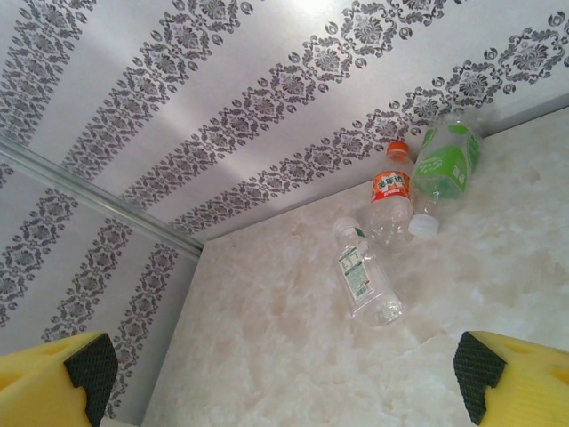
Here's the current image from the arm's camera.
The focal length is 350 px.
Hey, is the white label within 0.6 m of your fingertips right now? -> Yes.
